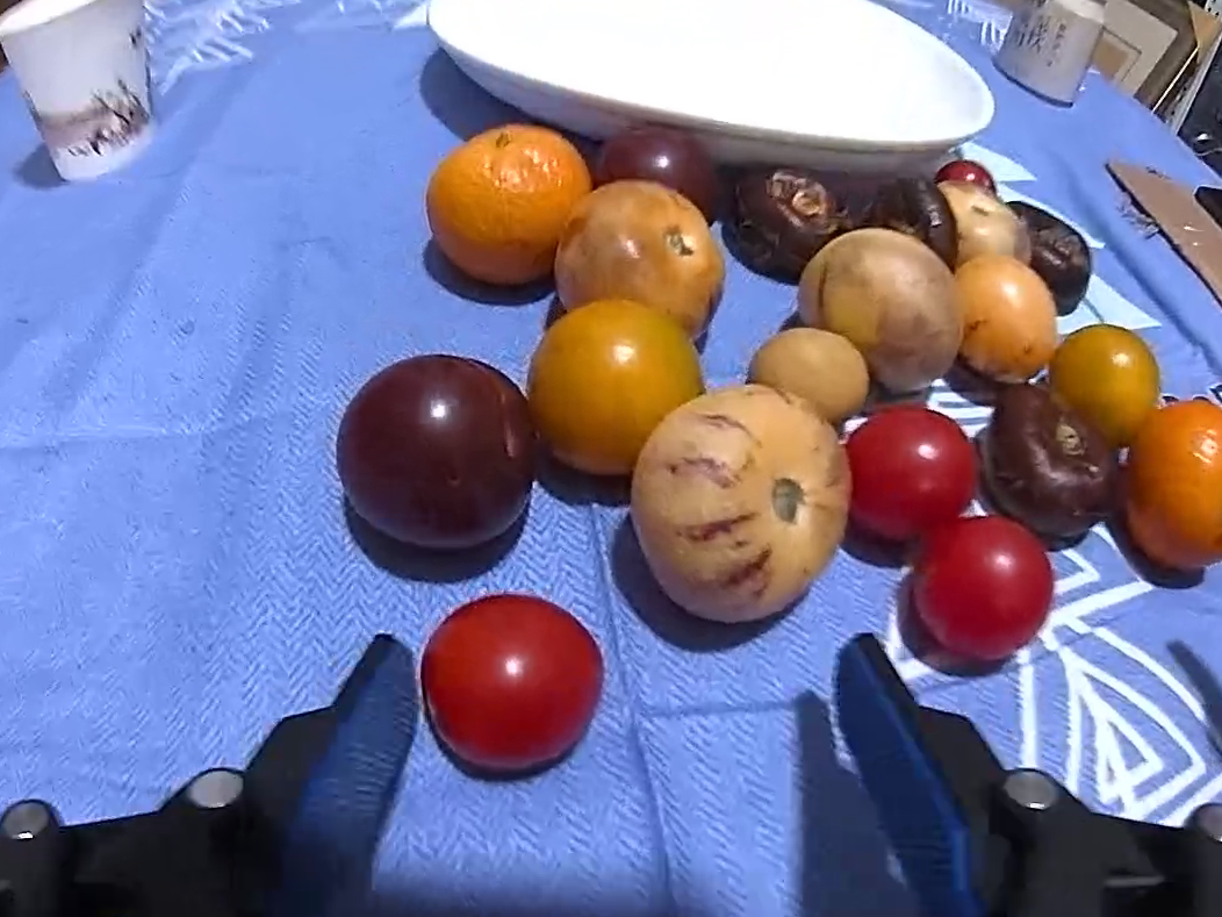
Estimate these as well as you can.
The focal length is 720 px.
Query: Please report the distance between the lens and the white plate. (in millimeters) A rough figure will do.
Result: 313 mm
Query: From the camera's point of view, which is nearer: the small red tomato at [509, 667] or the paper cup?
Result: the small red tomato
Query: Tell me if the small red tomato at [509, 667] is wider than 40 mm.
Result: nope
